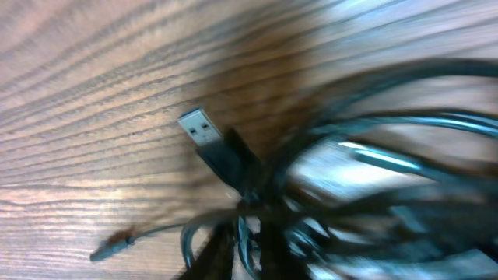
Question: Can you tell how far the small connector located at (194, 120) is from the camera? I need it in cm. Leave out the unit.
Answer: 11.6

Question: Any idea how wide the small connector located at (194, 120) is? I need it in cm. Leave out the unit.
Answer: 1.7

